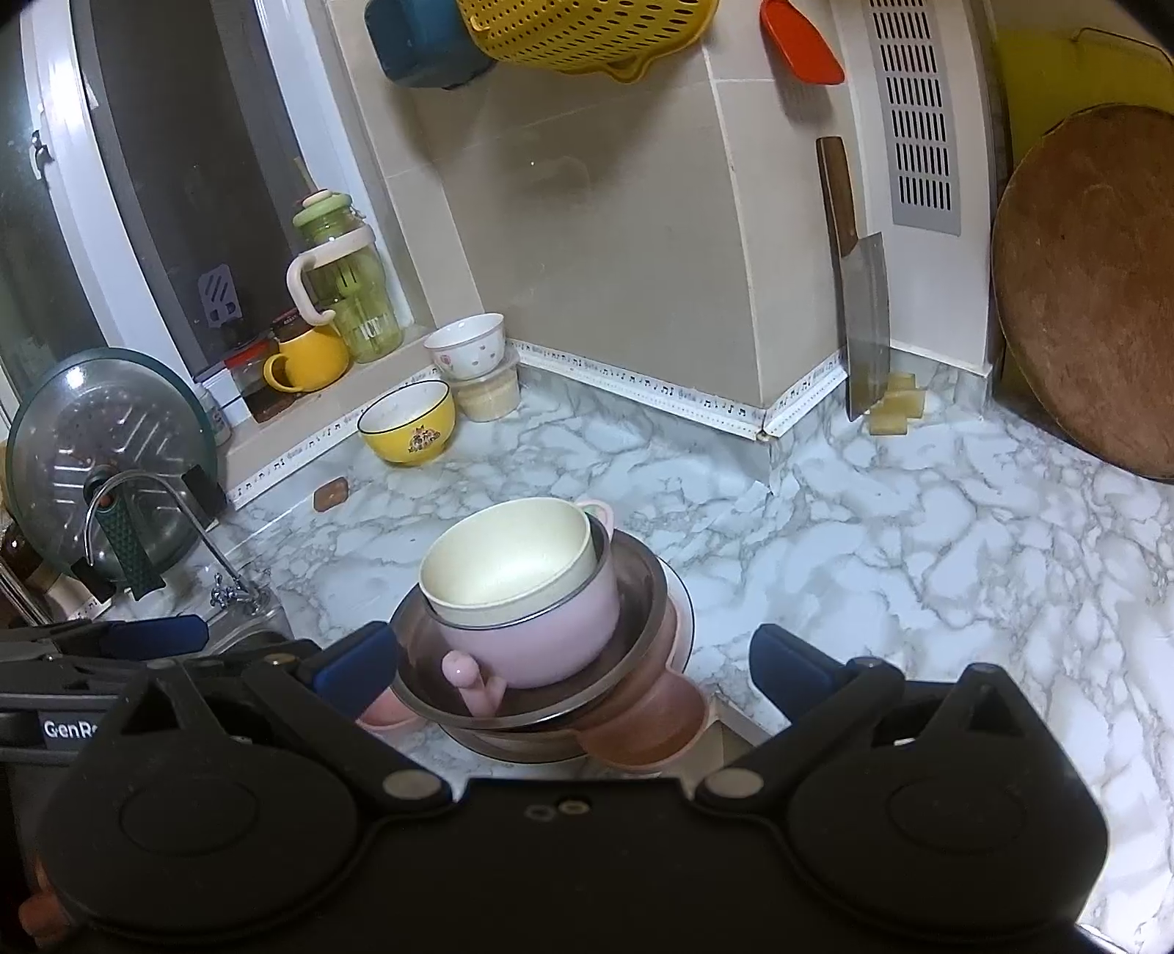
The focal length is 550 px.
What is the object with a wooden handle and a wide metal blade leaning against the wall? A kitchen cleaver
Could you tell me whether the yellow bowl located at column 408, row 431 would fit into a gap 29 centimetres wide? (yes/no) yes
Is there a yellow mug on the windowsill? Yes, a yellow mug is sitting on the windowsill.
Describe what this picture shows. A two-fingered gripper is held over a marble-patterned kitchen counter with a stack of bowls in front of it, and other kitchenware sits along the window and walls.
